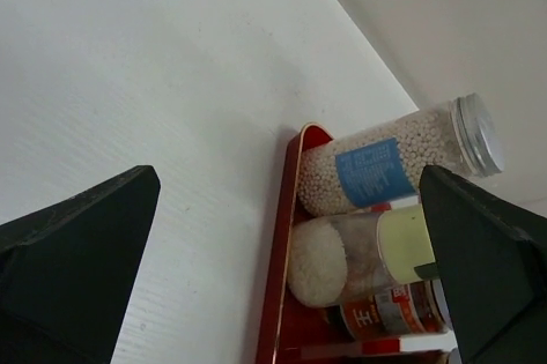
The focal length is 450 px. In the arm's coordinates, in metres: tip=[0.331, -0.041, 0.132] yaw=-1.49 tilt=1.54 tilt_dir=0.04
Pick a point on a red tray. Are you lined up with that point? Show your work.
Red tray: at (290, 326)
Going straight down, the gripper lands at: (79, 252)
Error right in the picture ≈ 0.159 m
Error up in the picture ≈ -0.003 m
Picture right, in the arm's axes = (cos(yaw), sin(yaw)) = (cos(-1.49), sin(-1.49)) = (0.081, -0.997)
Picture up, in the arm's axes = (-sin(yaw), cos(yaw)) = (0.997, 0.081)
Move = error right * picture right + error up * picture up = 0.159 * (0.081, -0.997) + (-0.003) * (0.997, 0.081) = (0.010, -0.159) m
New position = tip + move = (0.331, -0.041) + (0.010, -0.159) = (0.341, -0.200) m
Length of the move = sqrt(0.010^2 + (-0.159)^2) = 0.159 m
Lined up (within 0.02 m)? 0.159 >= 0.02, so no
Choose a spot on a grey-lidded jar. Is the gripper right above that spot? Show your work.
Grey-lidded jar: at (368, 168)
Going straight down, the gripper lands at: (79, 252)
Error right in the picture ≈ 0.150 m
Error up in the picture ≈ 0.092 m
Picture right, in the arm's axes = (cos(yaw), sin(yaw)) = (cos(-1.49), sin(-1.49)) = (0.081, -0.997)
Picture up, in the arm's axes = (-sin(yaw), cos(yaw)) = (0.997, 0.081)
Move = error right * picture right + error up * picture up = 0.150 * (0.081, -0.997) + 0.092 * (0.997, 0.081) = (0.104, -0.142) m
New position = tip + move = (0.331, -0.041) + (0.104, -0.142) = (0.435, -0.183) m
Length of the move = sqrt(0.104^2 + (-0.142)^2) = 0.176 m
Lined up (within 0.02 m)? 0.176 >= 0.02, so no
